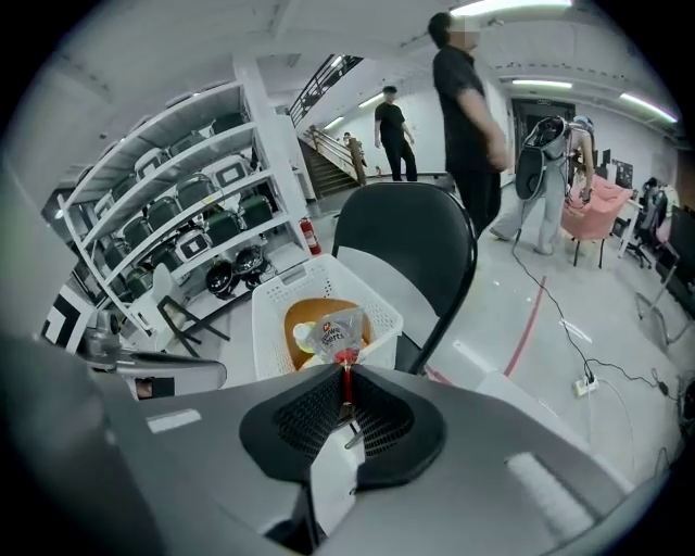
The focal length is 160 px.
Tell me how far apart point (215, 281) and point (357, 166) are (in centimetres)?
405.3

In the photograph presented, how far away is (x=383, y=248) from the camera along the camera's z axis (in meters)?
0.37

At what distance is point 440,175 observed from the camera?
3.15 m

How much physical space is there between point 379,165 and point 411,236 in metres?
5.48

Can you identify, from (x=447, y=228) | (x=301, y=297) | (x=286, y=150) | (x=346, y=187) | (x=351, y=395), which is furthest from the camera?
(x=346, y=187)

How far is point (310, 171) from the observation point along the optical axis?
3198mm

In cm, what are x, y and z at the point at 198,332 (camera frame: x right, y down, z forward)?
(-157.2, 51.7, 132.7)

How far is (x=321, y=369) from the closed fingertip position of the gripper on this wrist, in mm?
16

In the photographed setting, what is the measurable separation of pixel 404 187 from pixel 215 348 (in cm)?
170.2

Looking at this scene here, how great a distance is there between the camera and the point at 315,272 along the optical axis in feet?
1.65

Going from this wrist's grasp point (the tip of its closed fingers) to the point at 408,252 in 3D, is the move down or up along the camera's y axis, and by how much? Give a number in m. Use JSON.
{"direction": "up", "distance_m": 0.114}

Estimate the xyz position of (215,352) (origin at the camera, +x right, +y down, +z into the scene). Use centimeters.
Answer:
(-112.9, 58.6, 111.3)

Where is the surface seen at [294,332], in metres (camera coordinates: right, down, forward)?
(-0.094, 0.087, 0.276)

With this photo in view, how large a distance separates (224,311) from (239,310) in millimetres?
238

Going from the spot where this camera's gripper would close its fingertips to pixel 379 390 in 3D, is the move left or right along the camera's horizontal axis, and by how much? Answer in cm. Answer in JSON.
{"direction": "right", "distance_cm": 2.3}

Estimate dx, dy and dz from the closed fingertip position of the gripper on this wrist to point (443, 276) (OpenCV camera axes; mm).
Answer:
(156, -64, 128)

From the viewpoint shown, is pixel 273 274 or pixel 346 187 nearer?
pixel 273 274

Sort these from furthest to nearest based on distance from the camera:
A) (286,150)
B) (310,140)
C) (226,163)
(310,140) → (286,150) → (226,163)

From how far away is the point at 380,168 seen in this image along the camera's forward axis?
174.45 inches

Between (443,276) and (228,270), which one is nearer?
(443,276)

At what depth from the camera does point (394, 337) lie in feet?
0.79

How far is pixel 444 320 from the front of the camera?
0.24m

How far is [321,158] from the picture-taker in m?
4.22

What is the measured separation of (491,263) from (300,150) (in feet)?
12.49

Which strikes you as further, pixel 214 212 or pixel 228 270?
pixel 228 270

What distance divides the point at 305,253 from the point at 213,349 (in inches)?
49.89

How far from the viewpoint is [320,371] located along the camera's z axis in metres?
0.09
